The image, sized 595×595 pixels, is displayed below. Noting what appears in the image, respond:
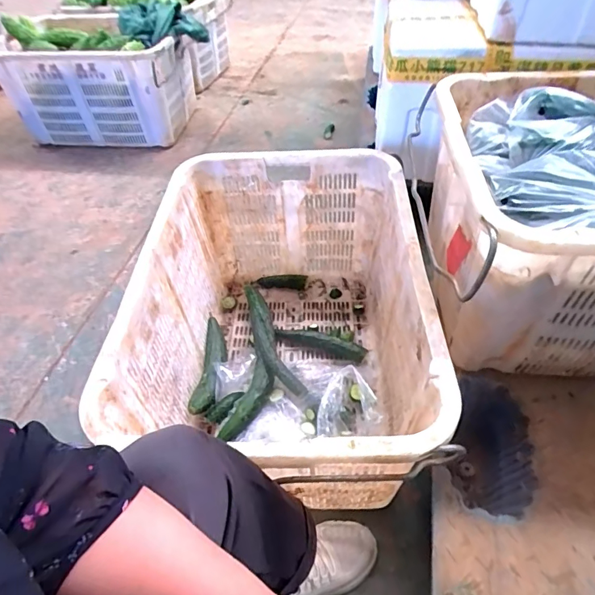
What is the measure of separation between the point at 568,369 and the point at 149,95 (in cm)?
140.4

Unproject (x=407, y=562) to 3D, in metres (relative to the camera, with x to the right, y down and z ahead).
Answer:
(0.182, 0.438, 0.707)

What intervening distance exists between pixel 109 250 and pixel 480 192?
104.1 cm

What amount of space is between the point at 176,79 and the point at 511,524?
148.3 cm

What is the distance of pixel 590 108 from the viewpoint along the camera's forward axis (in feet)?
2.37

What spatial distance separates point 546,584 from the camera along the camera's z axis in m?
0.57

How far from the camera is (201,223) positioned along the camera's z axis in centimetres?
97.8

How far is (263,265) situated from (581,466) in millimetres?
796

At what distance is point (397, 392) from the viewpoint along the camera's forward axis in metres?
0.76

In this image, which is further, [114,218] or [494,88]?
[114,218]

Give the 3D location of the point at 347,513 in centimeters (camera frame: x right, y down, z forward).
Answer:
(8.9, 38.5, 76.4)

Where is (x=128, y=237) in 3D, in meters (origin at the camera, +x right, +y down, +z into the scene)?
(-0.506, -0.181, 1.279)

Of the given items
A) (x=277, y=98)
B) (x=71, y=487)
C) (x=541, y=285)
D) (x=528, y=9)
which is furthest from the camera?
(x=277, y=98)

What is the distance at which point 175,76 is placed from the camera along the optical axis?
4.569 ft

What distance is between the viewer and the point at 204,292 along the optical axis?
1007 millimetres

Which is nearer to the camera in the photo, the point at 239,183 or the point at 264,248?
the point at 239,183

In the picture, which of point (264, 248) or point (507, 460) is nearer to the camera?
point (507, 460)

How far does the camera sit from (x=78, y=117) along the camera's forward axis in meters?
1.46

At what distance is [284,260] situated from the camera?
44.61 inches

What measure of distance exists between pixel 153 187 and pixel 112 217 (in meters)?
0.18

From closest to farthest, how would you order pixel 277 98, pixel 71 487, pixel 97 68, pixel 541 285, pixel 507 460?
pixel 71 487 → pixel 541 285 → pixel 507 460 → pixel 97 68 → pixel 277 98

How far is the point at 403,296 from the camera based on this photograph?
2.438 feet

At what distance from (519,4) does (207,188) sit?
2.554ft
